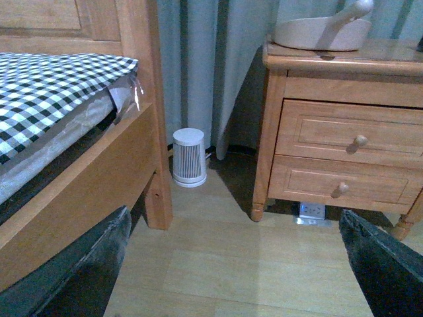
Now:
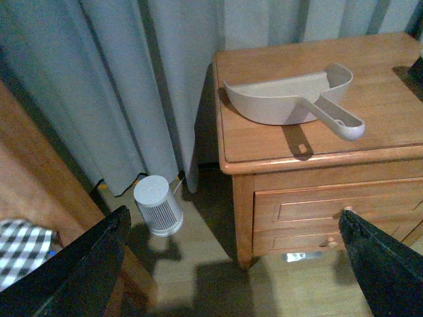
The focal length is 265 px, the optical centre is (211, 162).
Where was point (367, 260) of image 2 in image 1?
on the gripper
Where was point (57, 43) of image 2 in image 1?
hidden
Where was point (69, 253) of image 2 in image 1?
on the gripper
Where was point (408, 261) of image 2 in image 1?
on the gripper
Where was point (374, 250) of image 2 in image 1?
on the gripper
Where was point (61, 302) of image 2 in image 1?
on the gripper
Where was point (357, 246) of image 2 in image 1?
on the gripper
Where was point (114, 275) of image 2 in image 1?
on the gripper
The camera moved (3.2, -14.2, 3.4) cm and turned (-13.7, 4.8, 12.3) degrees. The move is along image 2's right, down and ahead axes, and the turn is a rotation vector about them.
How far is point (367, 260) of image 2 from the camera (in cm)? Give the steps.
Same point in image 1: it moves with the camera, so can't triangulate
Estimated depth: about 8.5 cm
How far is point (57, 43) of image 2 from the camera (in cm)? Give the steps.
Same point in image 1: hidden, so can't triangulate
Estimated depth: about 60.1 cm
